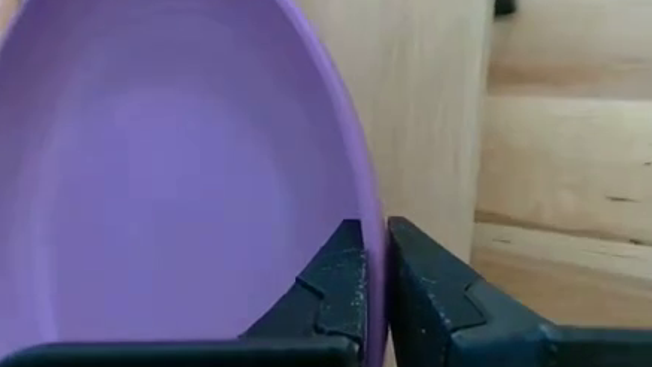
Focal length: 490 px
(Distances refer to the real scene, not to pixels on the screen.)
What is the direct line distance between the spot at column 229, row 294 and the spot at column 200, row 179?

About 3.5 cm.

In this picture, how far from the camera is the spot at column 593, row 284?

About 15.5 cm.

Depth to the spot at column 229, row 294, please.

About 14.0 cm.

